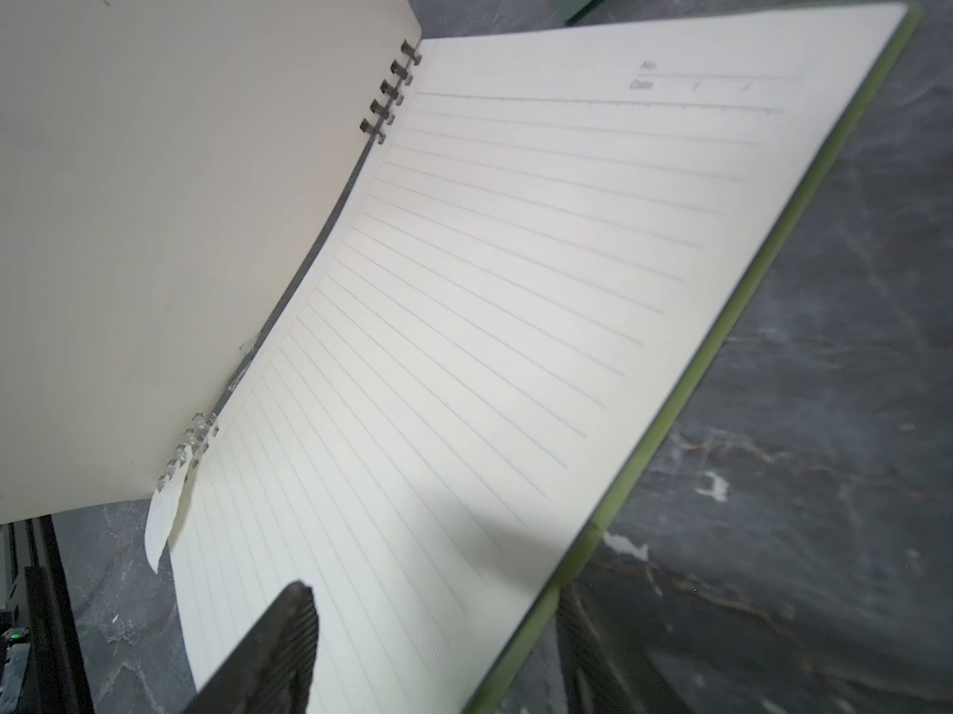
Query: What's the planar correction from the current tool axis to the cream top page at [577, 182] in inches? Just the number. Count right and up as positive.
Result: +2, +3
Query: Along the direction of approach, how far does the cream top page at [577, 182] lie ahead of the tips in inches? Just the number.
Result: 3
